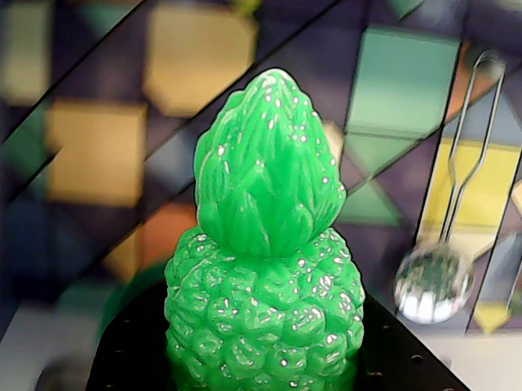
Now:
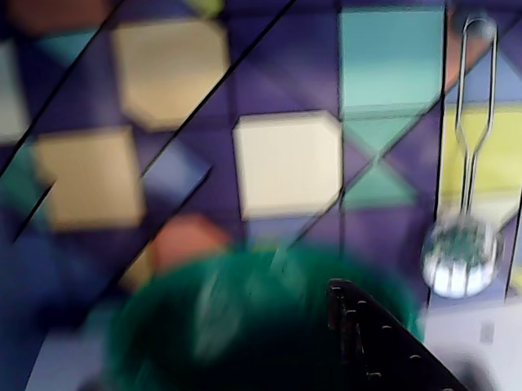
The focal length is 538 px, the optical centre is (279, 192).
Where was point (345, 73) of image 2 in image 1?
[358, 89]
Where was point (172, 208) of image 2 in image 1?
[169, 196]
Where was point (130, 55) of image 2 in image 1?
[161, 38]
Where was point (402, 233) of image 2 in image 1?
[383, 251]
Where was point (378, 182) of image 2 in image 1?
[367, 199]
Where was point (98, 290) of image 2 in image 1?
[79, 265]
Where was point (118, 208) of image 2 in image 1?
[118, 185]
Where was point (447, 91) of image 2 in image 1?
[447, 122]
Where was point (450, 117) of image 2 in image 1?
[446, 146]
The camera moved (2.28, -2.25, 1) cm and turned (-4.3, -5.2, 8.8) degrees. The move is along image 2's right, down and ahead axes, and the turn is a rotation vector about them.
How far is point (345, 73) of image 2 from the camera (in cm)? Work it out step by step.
In image 1: (358, 89)
Lens distortion: small
Corrected for the turn = (358, 89) rotated by (4.3, 5.2, -8.8) degrees = (390, 29)
Shift in x = 390 - 345 = 45 px
Pixels from centre = 390 - 279 = 111 px
Depth = (focal length · move right - pixels from centre · move ahead) / shift = (538 · 2.28 - 111 · 1) / 45 = (1226.64 - 111) / 45 = 1115.64 / 45 = 24.8 cm
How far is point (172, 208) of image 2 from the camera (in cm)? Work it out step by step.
In image 1: (169, 196)
Lens distortion: small
Corrected for the turn = (169, 196) rotated by (4.3, 5.2, -8.8) degrees = (218, 169)
Shift in x = 218 - 172 = 46 px
Pixels from centre = 218 - 279 = -61 px
Depth = (focal length · move right - pixels from centre · move ahead) / shift = (538 · 2.28 - (-61) · 1) / 46 = (1226.64 - (-61)) / 46 = 1287.64 / 46 = 28.0 cm
